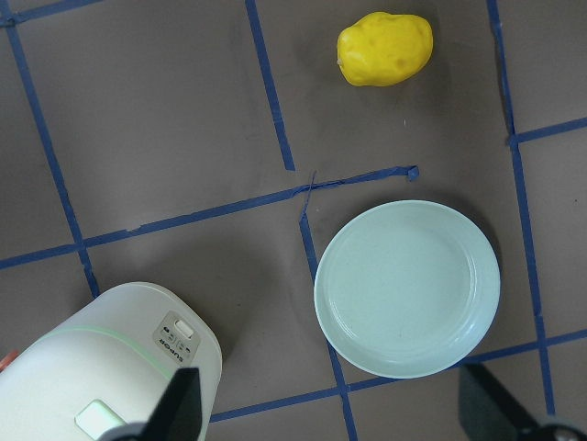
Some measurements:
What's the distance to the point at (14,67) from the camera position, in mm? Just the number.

429

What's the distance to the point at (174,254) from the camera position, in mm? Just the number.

468

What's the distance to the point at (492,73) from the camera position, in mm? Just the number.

438

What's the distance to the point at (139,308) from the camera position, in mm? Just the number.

390

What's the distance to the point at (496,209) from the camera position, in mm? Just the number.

464

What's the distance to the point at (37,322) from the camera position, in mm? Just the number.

481

